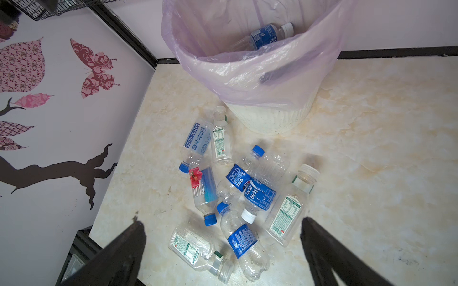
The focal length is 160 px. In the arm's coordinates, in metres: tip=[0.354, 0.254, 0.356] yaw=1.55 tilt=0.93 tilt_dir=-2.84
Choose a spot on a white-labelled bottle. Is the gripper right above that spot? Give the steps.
White-labelled bottle: at (283, 219)
Where the gripper would land: (273, 213)
Offset right in the picture ~ 0.020 m
Offset up in the picture ~ -0.011 m
Picture right, in the arm's axes = (cos(yaw), sin(yaw)) = (cos(1.55), sin(1.55)) = (0.021, 1.000)
Picture up, in the arm's axes = (-sin(yaw), cos(yaw)) = (-1.000, 0.021)
Move = offset right * picture right + offset up * picture up = 0.020 * (0.021, 1.000) + (-0.011) * (-1.000, 0.021) = (0.011, 0.020) m
Target = tip + move = (0.354, 0.254) + (0.011, 0.020) = (0.365, 0.274) m
Length of the move = sqrt(0.011**2 + 0.020**2) = 0.023 m
Lined up (within 0.02 m)? 0.023 >= 0.02, so no
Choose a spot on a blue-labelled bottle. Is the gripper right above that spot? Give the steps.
Blue-labelled bottle: at (237, 179)
Where the gripper would land: (273, 213)
Offset right in the picture ~ -0.073 m
Offset up in the picture ~ 0.070 m
Picture right, in the arm's axes = (cos(yaw), sin(yaw)) = (cos(1.55), sin(1.55)) = (0.021, 1.000)
Picture up, in the arm's axes = (-sin(yaw), cos(yaw)) = (-1.000, 0.021)
Move = offset right * picture right + offset up * picture up = -0.073 * (0.021, 1.000) + 0.070 * (-1.000, 0.021) = (-0.072, -0.072) m
Target = tip + move = (0.354, 0.254) + (-0.072, -0.072) = (0.282, 0.182) m
Length of the move = sqrt((-0.072)**2 + (-0.072)**2) = 0.102 m
Lined up (within 0.02 m)? 0.102 >= 0.02, so no
